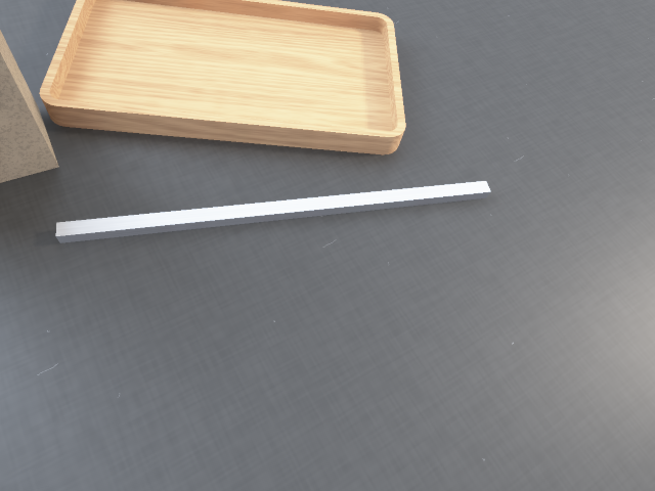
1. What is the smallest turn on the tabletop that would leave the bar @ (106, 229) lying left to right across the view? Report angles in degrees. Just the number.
12
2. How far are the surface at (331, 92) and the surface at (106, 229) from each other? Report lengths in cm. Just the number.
17.8
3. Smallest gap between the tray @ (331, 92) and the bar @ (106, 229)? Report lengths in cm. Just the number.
3.4
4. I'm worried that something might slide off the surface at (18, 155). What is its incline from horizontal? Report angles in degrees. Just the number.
90
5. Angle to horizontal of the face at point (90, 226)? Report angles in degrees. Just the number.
0
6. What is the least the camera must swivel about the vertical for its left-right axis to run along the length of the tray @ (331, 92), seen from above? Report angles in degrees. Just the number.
0
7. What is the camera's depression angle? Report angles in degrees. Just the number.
59
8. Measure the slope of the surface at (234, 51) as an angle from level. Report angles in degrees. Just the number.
0
